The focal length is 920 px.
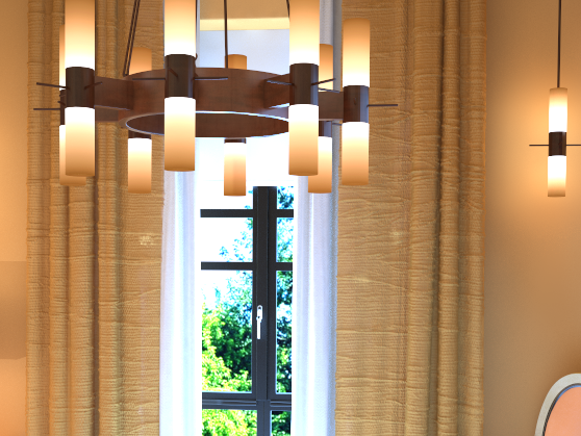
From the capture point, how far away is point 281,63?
5251 mm

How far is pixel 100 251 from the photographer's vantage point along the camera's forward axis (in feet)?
16.0

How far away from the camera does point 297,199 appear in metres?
4.89

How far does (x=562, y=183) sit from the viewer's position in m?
4.61

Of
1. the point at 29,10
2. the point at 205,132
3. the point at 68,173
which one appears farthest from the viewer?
the point at 29,10

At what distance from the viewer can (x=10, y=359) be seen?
16.7ft

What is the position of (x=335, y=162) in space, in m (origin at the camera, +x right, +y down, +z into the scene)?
(0.24, -0.29, 4.92)

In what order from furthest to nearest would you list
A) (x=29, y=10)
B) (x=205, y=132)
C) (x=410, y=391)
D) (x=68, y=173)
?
(x=29, y=10), (x=410, y=391), (x=205, y=132), (x=68, y=173)

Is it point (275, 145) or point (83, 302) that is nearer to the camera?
point (83, 302)

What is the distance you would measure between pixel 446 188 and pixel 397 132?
39 cm

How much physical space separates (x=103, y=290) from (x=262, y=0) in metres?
1.77

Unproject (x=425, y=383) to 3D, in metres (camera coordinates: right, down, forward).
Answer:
(0.69, 0.84, 4.64)

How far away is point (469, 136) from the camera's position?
4.74 metres

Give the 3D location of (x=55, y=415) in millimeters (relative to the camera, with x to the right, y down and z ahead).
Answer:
(-1249, 1050, 4830)

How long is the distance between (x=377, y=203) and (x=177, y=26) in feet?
7.69

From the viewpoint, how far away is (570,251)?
4.82 m

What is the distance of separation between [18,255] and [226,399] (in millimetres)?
1418

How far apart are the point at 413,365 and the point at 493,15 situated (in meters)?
1.87

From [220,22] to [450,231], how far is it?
170 cm

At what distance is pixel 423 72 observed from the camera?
15.5ft

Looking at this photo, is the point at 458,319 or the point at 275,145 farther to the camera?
the point at 275,145

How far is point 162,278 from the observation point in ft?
16.0
